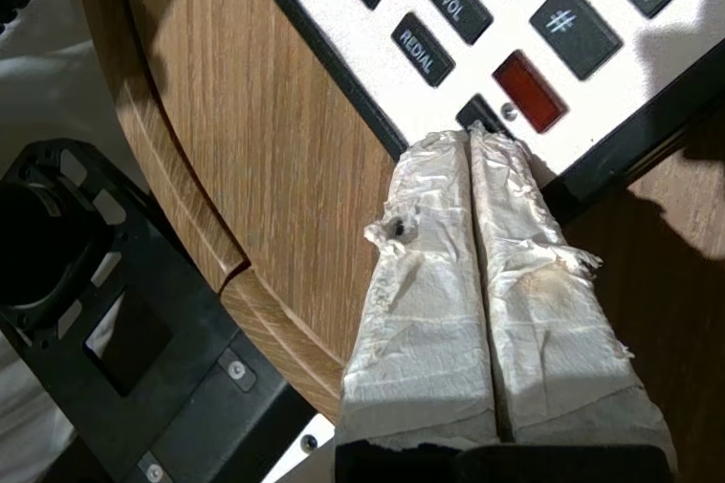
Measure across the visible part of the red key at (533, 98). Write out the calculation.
Physical size ≈ 1.5 cm
Endpoints: (505, 61), (554, 124)
Apparent size = √((554 − 505)² + (124 − 61)²) = 80 px
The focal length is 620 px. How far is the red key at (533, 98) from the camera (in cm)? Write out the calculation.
Distance from the camera = focal length × physical size ÷ apparent size = 620 × 1.5 ÷ 80 = 11.6 cm
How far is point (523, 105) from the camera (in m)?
0.118
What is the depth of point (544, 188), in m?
0.120
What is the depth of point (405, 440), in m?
0.068
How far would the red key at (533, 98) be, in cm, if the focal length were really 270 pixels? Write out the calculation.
Distance from the camera = focal length × physical size ÷ apparent size = 270 × 1.5 ÷ 80 = 5.1 cm
